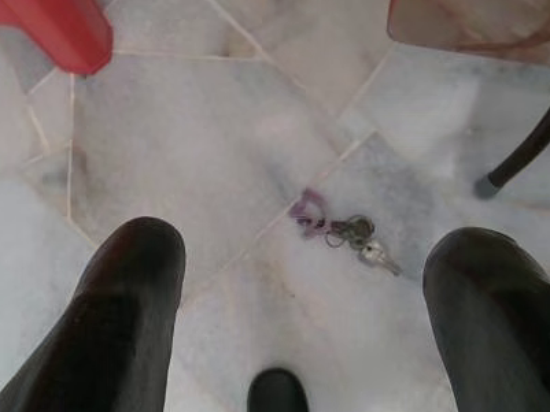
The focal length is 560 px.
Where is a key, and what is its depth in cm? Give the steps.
Location: (373, 255)
Edges: (365, 246), (391, 272)
Size in pixels = √((391 - 365)² + (272 - 246)²) = 37 px
Actual size ≈ 4.4 cm
Distance from the camera = focal length · actual size / size in pixels = 560 · 4.4 / 37 = 66.6 cm
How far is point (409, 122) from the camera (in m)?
0.686
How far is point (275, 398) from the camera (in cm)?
63.3
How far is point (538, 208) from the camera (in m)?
0.679
